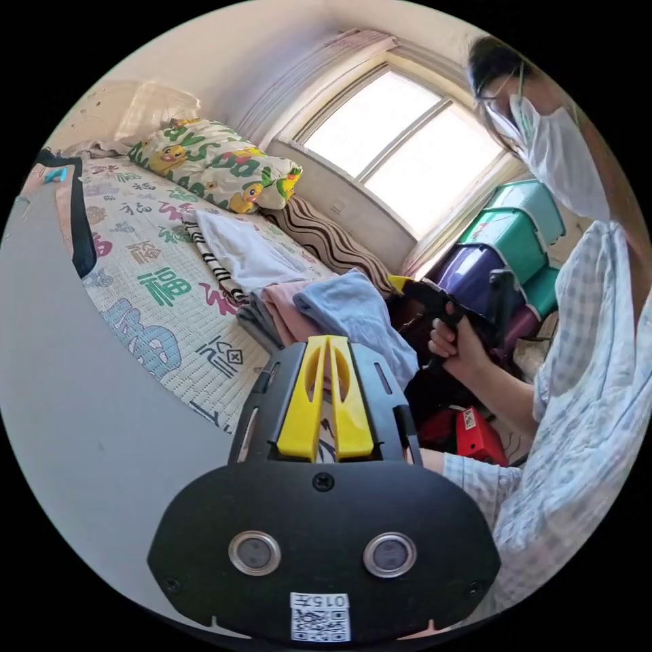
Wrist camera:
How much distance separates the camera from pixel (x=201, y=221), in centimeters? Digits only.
46.8
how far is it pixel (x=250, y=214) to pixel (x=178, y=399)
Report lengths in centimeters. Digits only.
120.5
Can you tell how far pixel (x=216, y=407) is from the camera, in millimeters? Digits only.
252
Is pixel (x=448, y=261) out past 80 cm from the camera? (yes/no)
Yes
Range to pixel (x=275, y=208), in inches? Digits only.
42.8
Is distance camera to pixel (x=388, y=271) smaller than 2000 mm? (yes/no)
Yes
